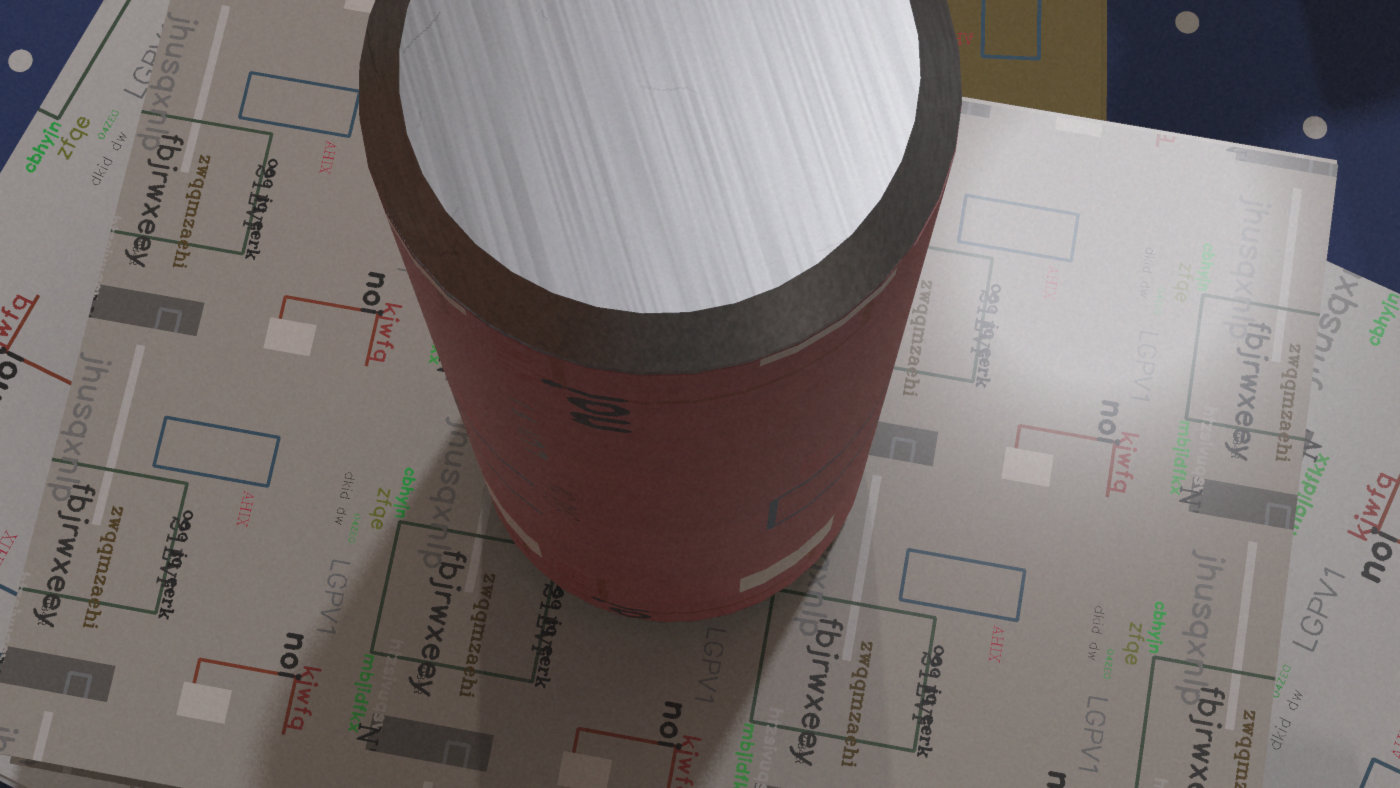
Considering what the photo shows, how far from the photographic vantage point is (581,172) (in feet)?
0.687

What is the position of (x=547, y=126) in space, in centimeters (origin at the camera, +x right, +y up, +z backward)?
(-1.3, 2.3, -21.0)

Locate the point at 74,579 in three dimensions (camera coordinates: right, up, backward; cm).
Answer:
(-8.6, -2.5, -33.6)

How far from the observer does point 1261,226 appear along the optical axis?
34.9cm

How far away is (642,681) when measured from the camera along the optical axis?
1.091 ft

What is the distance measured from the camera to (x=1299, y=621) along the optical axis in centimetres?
38.6

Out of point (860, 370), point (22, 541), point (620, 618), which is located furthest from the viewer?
point (22, 541)

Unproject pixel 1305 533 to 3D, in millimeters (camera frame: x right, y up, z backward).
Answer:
(96, -22, -389)

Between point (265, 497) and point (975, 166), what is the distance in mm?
111

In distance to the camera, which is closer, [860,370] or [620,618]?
[860,370]

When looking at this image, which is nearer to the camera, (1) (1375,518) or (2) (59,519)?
(2) (59,519)

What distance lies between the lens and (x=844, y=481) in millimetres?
294

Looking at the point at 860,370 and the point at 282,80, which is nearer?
the point at 860,370

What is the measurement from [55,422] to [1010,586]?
15.8cm

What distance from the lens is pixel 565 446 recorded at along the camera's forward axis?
0.242m

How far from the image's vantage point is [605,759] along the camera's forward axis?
330 millimetres

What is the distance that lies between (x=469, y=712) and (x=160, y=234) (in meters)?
0.082

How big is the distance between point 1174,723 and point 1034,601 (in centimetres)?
2.5

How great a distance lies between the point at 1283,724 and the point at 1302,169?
8.9cm

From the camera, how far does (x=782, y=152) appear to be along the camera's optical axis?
21.0cm

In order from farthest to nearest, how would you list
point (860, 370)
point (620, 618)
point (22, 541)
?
point (22, 541) > point (620, 618) > point (860, 370)

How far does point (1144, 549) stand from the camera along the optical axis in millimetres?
337

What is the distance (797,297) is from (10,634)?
16.7 cm
